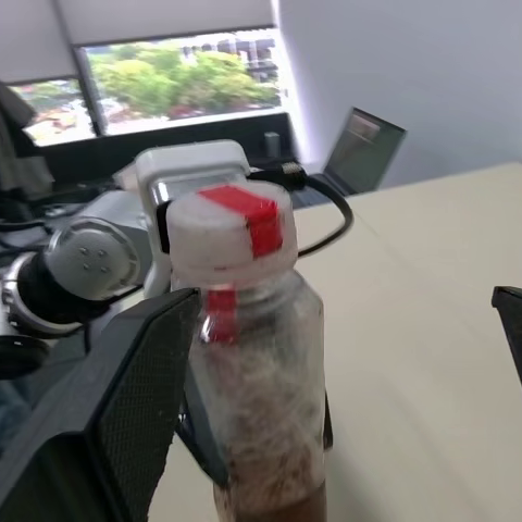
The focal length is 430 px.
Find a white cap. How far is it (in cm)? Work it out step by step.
Location: (231, 233)
Edge pixels: (169, 242), (295, 228)
Apparent size = √((295 - 169)² + (242 - 228)²) = 127 px
Actual size ≈ 3.6 cm
Distance = focal length × actual size / apparent size = 430 × 3.6 / 127 = 12.2 cm
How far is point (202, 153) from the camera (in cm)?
17.7
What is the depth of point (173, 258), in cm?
12.5
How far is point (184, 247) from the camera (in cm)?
11.8
